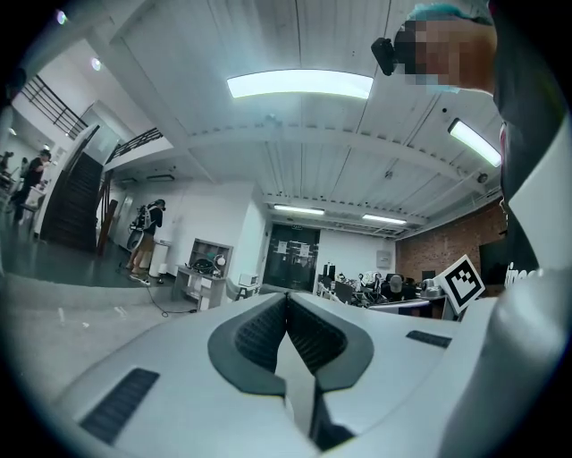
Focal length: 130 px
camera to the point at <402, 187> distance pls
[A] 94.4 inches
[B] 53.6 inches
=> [A] 94.4 inches
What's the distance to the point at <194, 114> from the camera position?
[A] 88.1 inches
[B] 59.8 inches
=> [B] 59.8 inches
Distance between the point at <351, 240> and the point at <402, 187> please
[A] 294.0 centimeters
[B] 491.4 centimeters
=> [A] 294.0 centimeters
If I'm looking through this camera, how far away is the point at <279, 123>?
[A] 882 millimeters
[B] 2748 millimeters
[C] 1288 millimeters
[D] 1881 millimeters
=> [C] 1288 millimeters
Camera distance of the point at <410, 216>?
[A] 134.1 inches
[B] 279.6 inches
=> [A] 134.1 inches
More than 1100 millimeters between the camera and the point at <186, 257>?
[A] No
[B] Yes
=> [B] Yes
